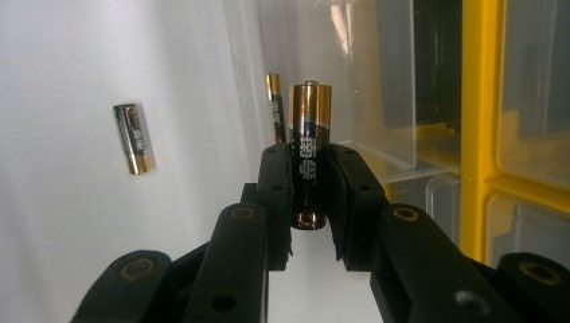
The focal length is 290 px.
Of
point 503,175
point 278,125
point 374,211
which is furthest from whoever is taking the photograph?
point 278,125

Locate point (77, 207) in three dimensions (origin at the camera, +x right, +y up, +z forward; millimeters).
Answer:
(-155, -35, 216)

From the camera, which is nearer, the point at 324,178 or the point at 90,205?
the point at 324,178

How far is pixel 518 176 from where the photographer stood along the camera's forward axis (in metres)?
0.12

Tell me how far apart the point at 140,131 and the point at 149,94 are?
27 millimetres

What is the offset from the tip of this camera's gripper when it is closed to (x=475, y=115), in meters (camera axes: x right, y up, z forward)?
(0.073, 0.026, 0.012)

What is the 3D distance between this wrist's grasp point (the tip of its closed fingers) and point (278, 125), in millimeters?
86

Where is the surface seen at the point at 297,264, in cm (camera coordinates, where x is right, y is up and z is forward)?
(1.2, -9.3, 26.2)

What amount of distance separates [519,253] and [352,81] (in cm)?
18.9

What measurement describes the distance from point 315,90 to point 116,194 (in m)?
0.19

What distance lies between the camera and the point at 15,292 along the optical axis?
222mm

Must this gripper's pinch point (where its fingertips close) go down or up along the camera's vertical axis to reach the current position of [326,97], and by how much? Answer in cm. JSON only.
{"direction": "up", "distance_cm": 2.9}

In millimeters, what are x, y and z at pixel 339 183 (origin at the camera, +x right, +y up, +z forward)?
(17, -7, 89)

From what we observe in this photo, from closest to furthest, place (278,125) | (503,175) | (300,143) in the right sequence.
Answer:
1. (300,143)
2. (503,175)
3. (278,125)

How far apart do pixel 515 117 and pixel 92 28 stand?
24.5cm

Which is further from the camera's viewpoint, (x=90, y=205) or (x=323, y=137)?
(x=90, y=205)

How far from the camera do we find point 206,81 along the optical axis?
214 millimetres

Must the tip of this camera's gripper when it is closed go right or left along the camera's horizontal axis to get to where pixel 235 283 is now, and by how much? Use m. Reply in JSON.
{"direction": "left", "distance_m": 0.018}

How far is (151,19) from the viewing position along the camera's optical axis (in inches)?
7.80

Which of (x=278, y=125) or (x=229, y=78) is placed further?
(x=229, y=78)

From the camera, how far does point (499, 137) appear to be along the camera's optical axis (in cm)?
12.3

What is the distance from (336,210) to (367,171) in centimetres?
1.5

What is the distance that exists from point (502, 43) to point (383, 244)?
103mm

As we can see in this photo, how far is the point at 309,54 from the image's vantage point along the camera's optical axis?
22.2 cm

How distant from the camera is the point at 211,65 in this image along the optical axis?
21.2cm

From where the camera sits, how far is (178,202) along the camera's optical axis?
0.23m

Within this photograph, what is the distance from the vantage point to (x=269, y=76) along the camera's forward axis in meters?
0.19
